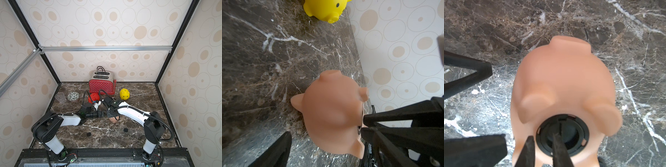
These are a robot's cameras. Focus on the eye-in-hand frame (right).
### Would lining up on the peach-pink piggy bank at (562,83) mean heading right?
yes

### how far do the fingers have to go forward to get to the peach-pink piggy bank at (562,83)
0.014 m

